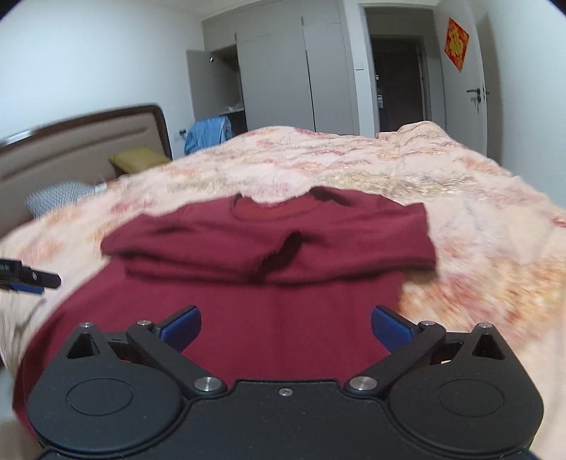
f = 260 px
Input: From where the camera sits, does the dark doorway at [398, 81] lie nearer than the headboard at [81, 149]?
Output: no
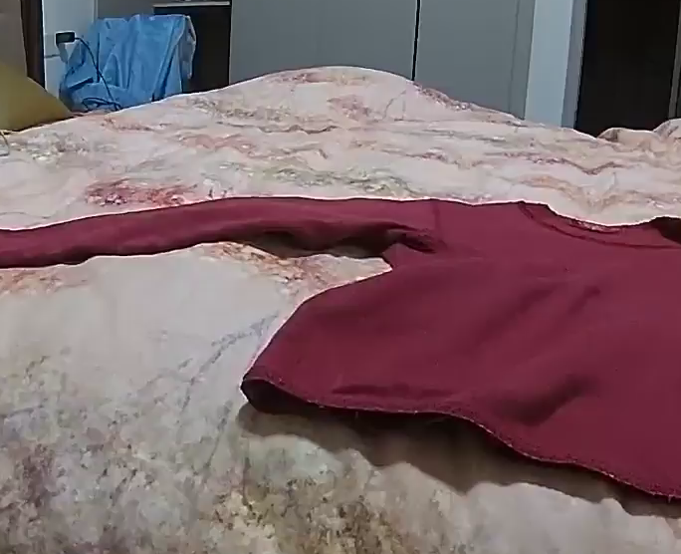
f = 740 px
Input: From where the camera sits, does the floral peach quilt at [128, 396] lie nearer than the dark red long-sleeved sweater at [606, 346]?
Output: yes
